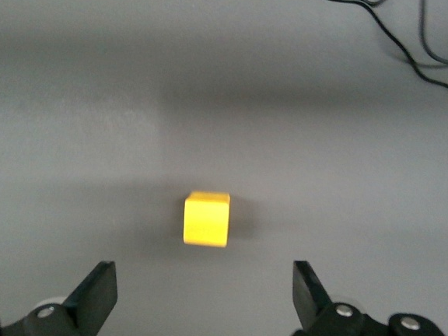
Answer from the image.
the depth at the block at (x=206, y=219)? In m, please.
0.342 metres
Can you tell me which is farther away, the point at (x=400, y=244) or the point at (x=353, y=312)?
the point at (x=400, y=244)
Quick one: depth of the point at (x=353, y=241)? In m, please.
0.391 metres
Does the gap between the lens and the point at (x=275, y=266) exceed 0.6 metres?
no
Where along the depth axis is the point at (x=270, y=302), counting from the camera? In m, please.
0.407 metres
